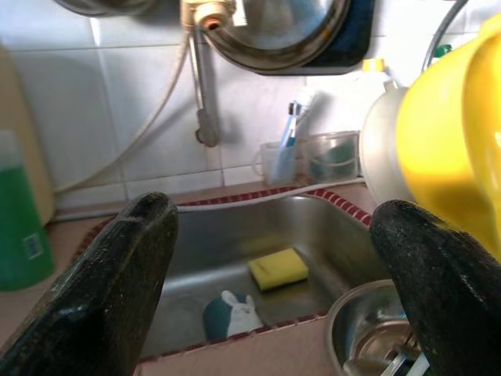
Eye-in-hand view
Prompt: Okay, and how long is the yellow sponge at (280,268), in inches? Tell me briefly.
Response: A ruler laid along the yellow sponge at (280,268) would read about 3.8 in.

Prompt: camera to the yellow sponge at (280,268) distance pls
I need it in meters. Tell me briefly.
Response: The yellow sponge at (280,268) appears at a camera distance of 0.588 m.

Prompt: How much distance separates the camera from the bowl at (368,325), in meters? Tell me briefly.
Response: The z-distance from the camera to the bowl at (368,325) is 0.256 m.

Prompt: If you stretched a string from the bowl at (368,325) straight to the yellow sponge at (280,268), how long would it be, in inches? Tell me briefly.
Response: Between the bowl at (368,325) and the yellow sponge at (280,268), the distance is 13.3 in.

